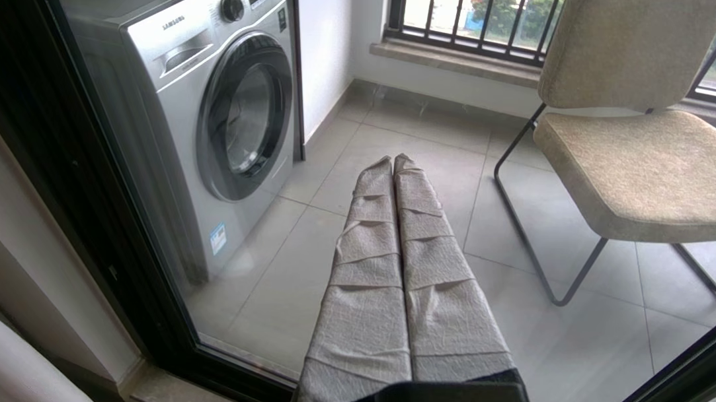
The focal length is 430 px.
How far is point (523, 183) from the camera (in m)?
1.692
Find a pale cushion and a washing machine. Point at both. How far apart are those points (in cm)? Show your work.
Pale cushion: pixel (635, 30), depth ≈ 128.9 cm
Washing machine: pixel (177, 13), depth ≈ 86.4 cm
Gap across the image ≈ 122.3 cm
Depth gap = 128.9 - 86.4 = 42.5 cm
Straight-line distance = √(gap across the image² + depth gap²) = √(122.3² + 42.5²) = 129.5 cm
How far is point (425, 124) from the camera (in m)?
1.974
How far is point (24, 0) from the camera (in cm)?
48.3
